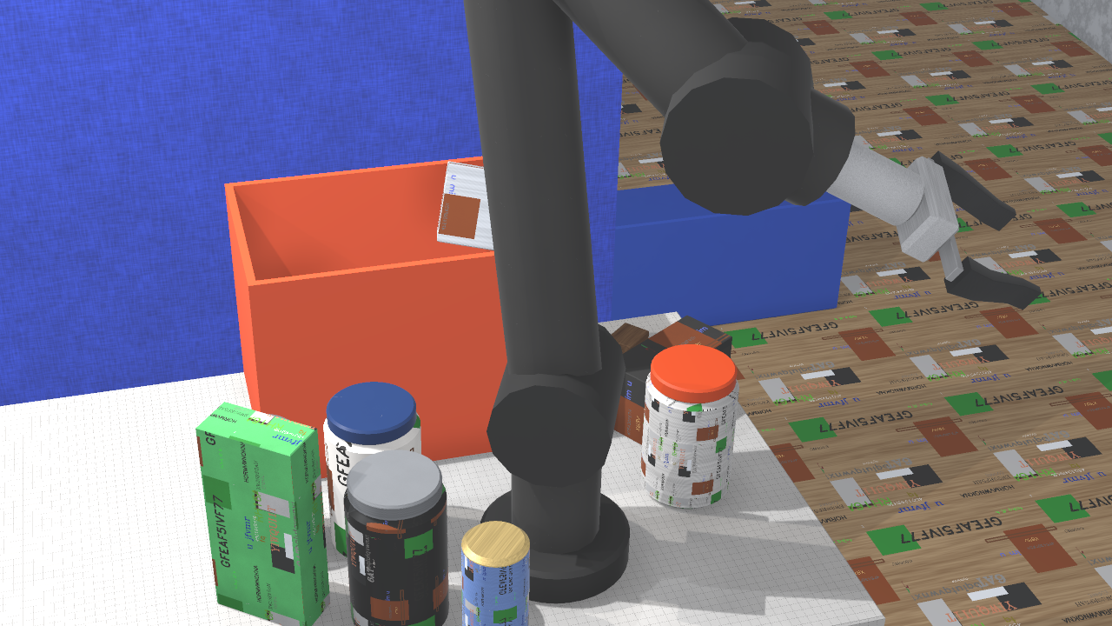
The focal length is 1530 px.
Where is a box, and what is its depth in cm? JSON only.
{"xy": [465, 208], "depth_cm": 141.7}
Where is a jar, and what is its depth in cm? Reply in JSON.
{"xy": [397, 541], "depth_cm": 120.5}
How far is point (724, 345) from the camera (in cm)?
154.1
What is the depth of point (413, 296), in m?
1.381
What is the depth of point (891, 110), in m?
4.322
